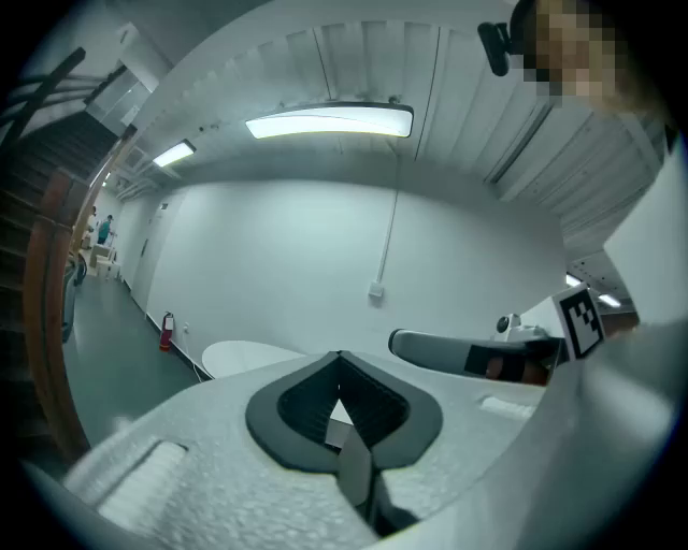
Query: Please tell me the depth of the tabletop at pixel [247, 355] as seen from the camera. Answer in m.
Result: 0.855 metres
Query: What's the depth to the point at [427, 213]? Answer in m.
Result: 1.160 metres
Query: How far off is the point at [376, 293] from whoever took this picture? Answer in m.
Result: 1.100 metres
Query: In this image, which is closer: the point at [300, 329] or the point at [294, 203]?
Result: the point at [300, 329]
